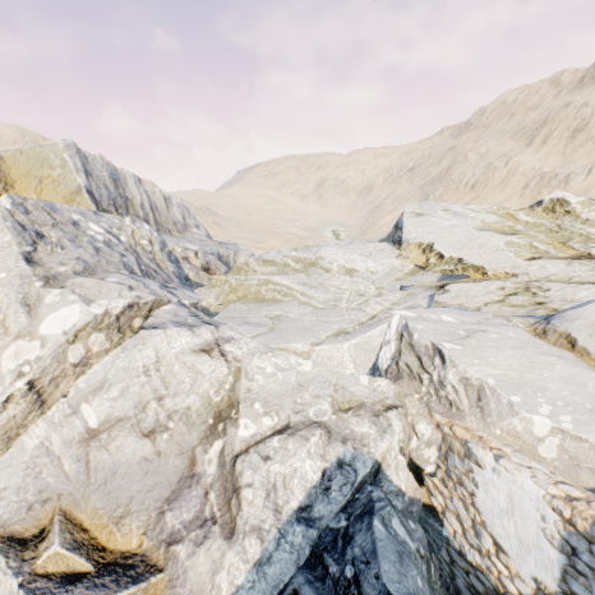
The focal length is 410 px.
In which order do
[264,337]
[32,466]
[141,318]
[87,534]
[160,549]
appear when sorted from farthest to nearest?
1. [264,337]
2. [141,318]
3. [32,466]
4. [87,534]
5. [160,549]

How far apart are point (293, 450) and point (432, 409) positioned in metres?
2.34

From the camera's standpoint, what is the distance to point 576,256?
1089cm

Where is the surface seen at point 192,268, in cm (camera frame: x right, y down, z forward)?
(-438, -118, 1792)

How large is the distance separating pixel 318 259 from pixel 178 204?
17234mm

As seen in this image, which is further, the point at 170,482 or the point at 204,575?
the point at 170,482

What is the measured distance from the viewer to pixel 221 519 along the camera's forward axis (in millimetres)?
5541

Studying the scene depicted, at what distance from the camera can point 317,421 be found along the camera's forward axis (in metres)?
6.24

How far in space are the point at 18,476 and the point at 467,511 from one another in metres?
6.83

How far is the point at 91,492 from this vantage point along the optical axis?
646 centimetres

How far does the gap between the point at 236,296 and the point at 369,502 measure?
39.6 ft

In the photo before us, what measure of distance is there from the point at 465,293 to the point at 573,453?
650cm

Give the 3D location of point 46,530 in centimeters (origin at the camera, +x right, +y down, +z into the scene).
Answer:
(-359, 339, 620)

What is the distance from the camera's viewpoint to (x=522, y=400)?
17.8 ft

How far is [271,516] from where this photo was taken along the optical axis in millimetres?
5320

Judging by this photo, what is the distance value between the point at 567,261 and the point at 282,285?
888 centimetres

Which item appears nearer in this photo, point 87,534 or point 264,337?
point 87,534

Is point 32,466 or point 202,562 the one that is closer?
point 202,562

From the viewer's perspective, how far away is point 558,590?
164 inches

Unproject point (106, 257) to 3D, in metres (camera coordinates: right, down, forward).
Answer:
(-4.90, -1.02, 11.22)

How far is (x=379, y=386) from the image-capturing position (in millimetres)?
6764

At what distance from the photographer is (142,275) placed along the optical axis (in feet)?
40.2

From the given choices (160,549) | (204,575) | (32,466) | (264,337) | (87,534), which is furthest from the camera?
(264,337)
